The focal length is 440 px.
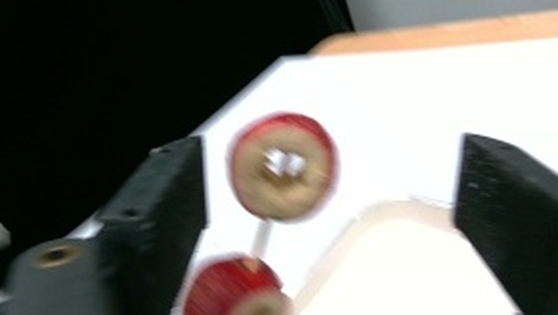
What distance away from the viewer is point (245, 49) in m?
1.395

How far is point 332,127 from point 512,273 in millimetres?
339

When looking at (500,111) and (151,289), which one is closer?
(151,289)

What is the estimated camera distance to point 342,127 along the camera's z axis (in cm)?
40.6

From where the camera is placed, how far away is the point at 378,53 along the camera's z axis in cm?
52.3

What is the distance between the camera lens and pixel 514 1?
137.8cm

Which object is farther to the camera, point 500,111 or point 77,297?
point 500,111

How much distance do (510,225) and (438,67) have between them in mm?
361

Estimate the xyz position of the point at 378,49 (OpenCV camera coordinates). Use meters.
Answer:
(0.123, -0.134, 0.530)

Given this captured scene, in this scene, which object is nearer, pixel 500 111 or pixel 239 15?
pixel 500 111

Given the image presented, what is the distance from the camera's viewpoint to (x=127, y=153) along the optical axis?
1.226 meters

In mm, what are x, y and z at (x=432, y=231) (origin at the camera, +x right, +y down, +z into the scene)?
(91, 43, 256)

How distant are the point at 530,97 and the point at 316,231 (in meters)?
0.185

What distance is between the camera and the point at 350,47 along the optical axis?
0.585 meters

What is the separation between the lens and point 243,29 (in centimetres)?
138.0

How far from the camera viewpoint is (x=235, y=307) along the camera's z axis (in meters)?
0.120

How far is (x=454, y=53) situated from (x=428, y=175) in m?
0.176

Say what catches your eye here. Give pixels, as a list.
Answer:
- top red slice (284, 167)
